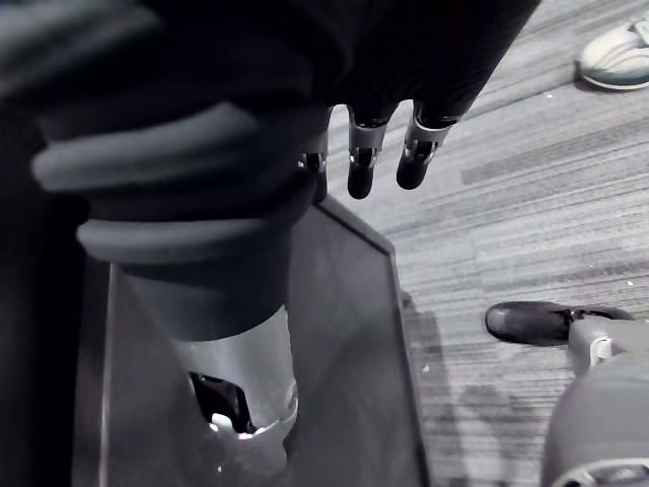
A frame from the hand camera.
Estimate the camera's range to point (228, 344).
approx. 76 millimeters

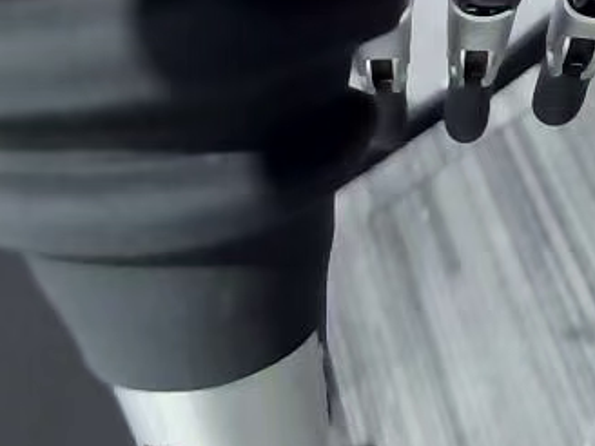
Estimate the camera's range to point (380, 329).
approx. 806 millimeters

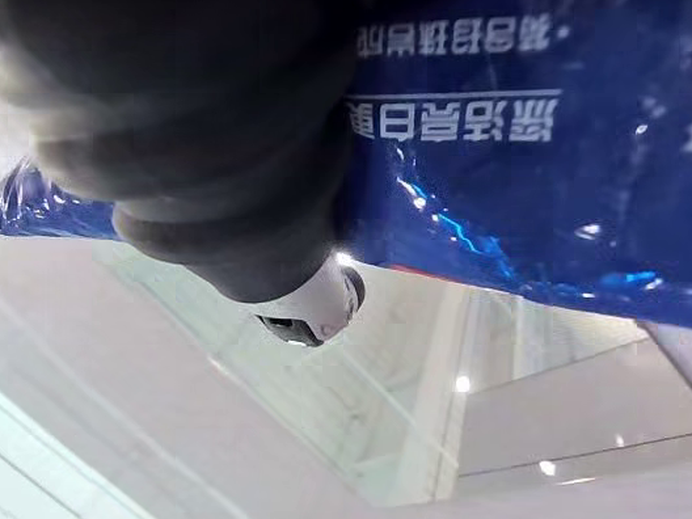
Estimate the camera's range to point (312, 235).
approx. 78 millimeters

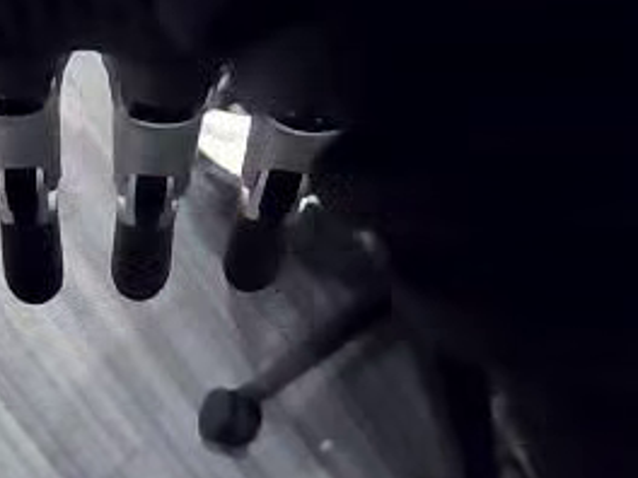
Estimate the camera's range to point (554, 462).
approx. 68 millimeters

